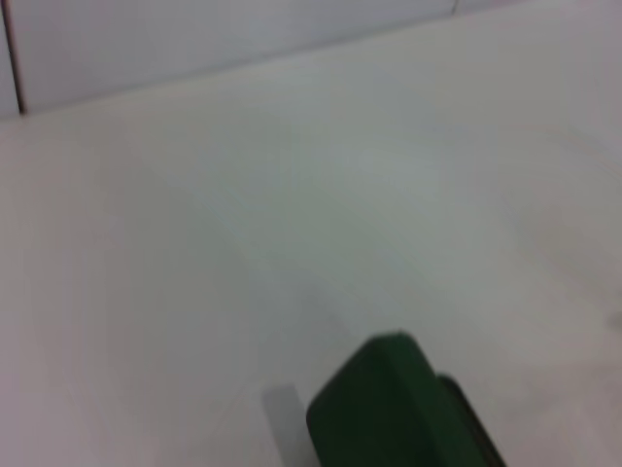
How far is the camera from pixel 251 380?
0.339 m

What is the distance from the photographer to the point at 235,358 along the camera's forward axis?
1.136 ft

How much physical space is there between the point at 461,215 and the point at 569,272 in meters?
0.082

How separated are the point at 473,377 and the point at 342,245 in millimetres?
118

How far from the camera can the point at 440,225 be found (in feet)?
1.390

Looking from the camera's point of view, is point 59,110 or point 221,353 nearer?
point 221,353

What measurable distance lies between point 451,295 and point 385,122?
16.6 centimetres

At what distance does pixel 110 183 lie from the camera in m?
0.413

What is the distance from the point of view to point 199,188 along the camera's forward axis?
419 millimetres

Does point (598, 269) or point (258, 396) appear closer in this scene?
point (258, 396)

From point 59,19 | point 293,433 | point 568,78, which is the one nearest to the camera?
point 293,433

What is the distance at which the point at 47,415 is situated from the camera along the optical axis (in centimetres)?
31.4

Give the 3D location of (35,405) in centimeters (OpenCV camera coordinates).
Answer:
(-14.3, 9.0, 31.7)

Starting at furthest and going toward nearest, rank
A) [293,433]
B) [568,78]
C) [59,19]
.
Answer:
[568,78], [59,19], [293,433]

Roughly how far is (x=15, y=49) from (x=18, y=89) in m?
0.033

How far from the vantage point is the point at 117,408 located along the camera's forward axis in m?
0.322

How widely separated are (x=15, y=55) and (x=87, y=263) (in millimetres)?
160

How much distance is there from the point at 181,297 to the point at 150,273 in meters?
0.026

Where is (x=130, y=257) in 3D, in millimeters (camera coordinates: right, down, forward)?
(-111, 14, 379)

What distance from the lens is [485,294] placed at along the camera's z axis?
1.284 ft

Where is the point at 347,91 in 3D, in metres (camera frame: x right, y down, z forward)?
(0.036, -0.122, 0.502)

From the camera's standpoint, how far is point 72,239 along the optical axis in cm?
38.2
